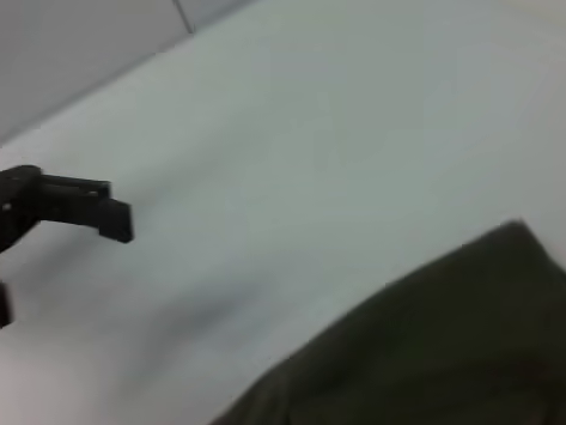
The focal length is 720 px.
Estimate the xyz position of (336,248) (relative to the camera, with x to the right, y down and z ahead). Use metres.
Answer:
(0.036, 0.024, 0.481)

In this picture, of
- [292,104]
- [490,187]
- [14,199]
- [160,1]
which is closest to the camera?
[14,199]

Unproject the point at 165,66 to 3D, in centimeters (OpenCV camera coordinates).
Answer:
(-12.0, -15.0, 74.0)

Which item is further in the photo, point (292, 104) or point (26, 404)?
point (292, 104)

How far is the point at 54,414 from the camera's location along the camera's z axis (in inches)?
18.23

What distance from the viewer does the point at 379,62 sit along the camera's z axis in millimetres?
620

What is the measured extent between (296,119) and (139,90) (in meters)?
0.199

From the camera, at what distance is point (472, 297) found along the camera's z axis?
16.13 inches

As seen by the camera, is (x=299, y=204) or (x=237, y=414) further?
(x=299, y=204)

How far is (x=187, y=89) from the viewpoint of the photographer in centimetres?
69.3

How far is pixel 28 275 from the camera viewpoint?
22.34 inches

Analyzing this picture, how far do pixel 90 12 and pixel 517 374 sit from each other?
0.545 metres

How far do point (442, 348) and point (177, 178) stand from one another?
0.939ft

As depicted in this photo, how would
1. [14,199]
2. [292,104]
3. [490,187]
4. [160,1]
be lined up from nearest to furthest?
1. [14,199]
2. [490,187]
3. [292,104]
4. [160,1]

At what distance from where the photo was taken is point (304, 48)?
0.678m

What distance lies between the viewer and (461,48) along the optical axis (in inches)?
23.47

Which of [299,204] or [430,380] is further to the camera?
[299,204]

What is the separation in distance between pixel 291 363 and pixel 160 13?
1.583ft

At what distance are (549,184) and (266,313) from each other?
0.643 ft

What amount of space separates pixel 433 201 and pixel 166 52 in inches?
15.44

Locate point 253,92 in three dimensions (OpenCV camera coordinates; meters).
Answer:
(-0.027, -0.108, 0.652)

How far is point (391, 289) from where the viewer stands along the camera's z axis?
42.6 cm

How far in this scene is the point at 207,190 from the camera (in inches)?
22.50
